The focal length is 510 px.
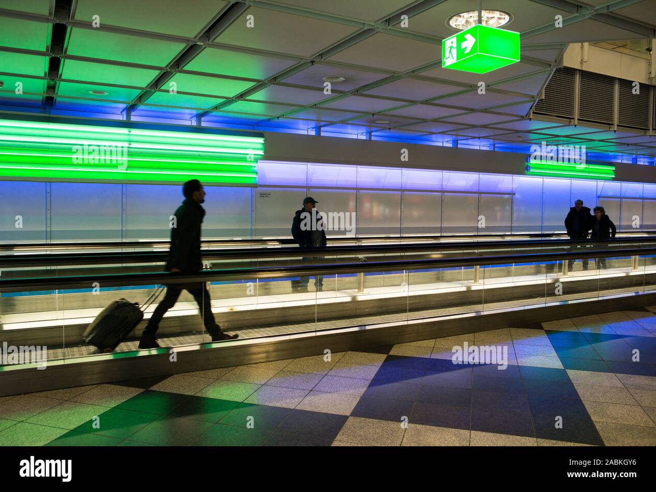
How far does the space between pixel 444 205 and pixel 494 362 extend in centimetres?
999

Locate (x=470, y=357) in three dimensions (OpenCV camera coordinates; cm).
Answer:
(154, 120, 556)

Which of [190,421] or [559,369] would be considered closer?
[190,421]

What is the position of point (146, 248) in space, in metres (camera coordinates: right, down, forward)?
(-3.45, 0.05, 9.80)

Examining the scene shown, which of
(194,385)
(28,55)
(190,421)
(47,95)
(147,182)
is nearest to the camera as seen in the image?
(190,421)

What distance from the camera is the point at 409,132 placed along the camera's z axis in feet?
41.2

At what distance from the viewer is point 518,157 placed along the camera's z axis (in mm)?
15172

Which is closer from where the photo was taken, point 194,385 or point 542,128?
point 194,385

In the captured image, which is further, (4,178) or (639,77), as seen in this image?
(639,77)

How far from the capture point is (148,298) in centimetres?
485

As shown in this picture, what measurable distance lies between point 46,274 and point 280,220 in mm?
5962

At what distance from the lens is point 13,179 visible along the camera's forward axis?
29.8ft

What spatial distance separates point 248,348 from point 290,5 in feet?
11.0

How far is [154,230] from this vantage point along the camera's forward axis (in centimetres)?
1092

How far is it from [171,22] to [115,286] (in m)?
2.72

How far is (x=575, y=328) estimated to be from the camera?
276 inches

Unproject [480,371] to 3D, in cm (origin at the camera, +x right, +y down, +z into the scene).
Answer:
(149, 122, 502)

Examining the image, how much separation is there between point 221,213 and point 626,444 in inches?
377

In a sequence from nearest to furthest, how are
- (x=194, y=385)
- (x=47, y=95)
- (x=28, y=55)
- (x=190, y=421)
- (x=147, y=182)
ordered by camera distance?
(x=190, y=421)
(x=194, y=385)
(x=28, y=55)
(x=47, y=95)
(x=147, y=182)

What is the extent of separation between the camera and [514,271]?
7367 millimetres

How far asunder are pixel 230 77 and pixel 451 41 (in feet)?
11.8

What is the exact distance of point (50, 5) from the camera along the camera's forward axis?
4676mm

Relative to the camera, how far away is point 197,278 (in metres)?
5.02
